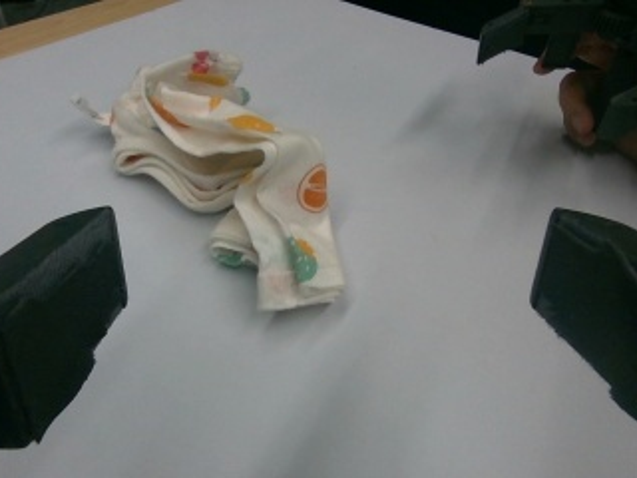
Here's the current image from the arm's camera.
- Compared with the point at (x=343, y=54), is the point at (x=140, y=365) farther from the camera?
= no
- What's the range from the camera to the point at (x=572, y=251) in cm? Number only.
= 7.9
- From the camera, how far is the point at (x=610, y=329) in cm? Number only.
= 7.3
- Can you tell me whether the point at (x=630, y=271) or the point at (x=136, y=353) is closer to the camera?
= point at (x=630, y=271)
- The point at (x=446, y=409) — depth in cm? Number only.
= 18.8
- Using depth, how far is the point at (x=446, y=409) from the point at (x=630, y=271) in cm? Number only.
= 13.8
